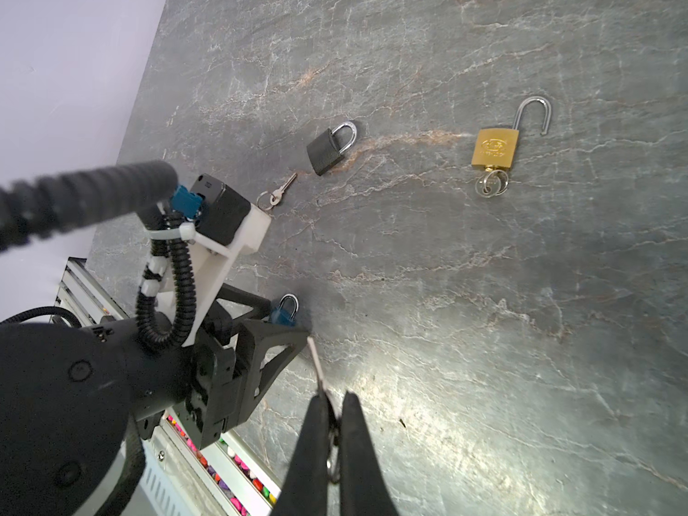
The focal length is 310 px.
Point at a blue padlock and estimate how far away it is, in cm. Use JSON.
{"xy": [278, 311], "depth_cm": 28.4}
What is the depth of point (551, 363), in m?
0.178
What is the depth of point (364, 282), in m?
0.252
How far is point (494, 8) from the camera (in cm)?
23.1
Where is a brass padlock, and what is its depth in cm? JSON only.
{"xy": [498, 139], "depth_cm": 20.4}
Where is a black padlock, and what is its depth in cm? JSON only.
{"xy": [324, 151], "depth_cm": 28.2}
